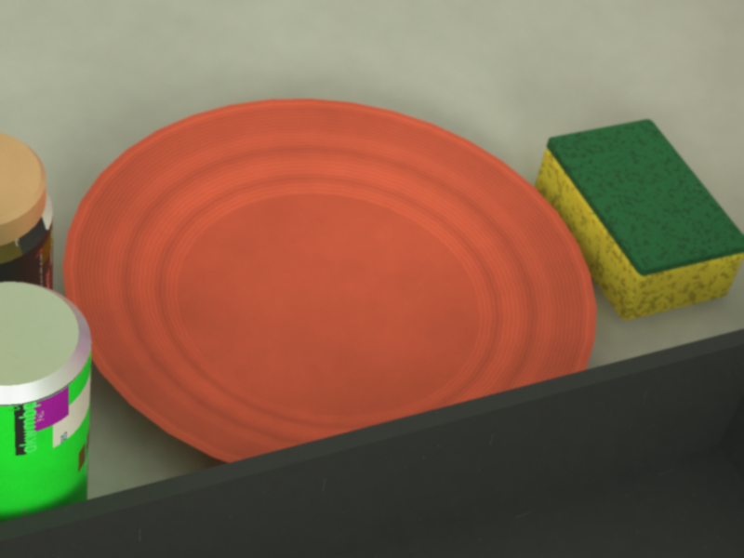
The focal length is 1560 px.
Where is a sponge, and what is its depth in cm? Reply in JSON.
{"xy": [640, 218], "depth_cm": 73.4}
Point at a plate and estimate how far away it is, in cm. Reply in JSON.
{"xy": [319, 274], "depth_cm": 72.5}
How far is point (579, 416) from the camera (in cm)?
61.9
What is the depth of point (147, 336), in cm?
67.4
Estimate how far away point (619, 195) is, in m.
0.74
